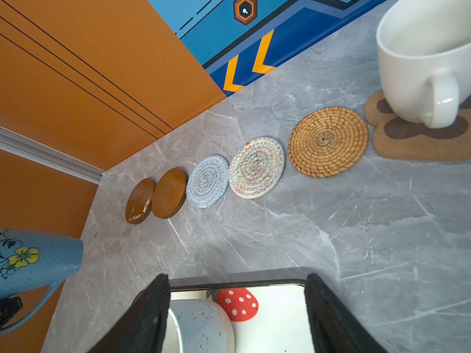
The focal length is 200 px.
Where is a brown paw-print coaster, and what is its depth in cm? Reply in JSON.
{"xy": [137, 209], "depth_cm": 47.8}
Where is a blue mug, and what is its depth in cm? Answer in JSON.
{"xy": [21, 260], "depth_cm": 25.6}
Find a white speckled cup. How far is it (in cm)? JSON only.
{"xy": [198, 326], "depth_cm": 20.0}
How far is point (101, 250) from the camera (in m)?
0.52
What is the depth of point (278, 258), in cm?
25.9
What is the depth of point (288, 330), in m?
0.22
